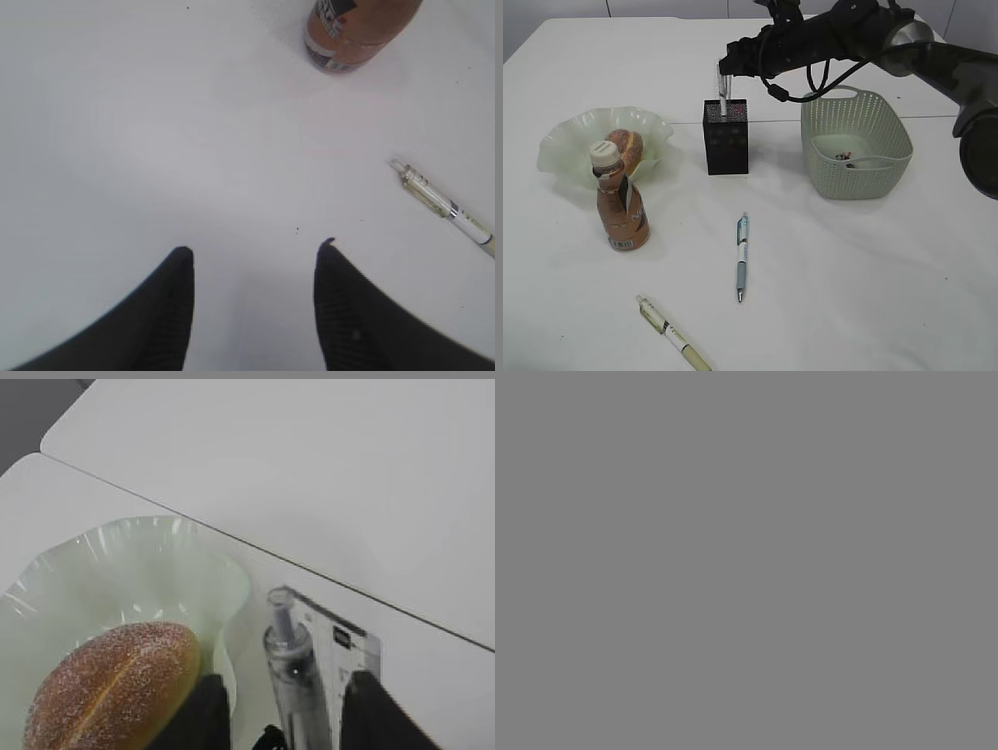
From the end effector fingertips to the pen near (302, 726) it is 0.4 in.
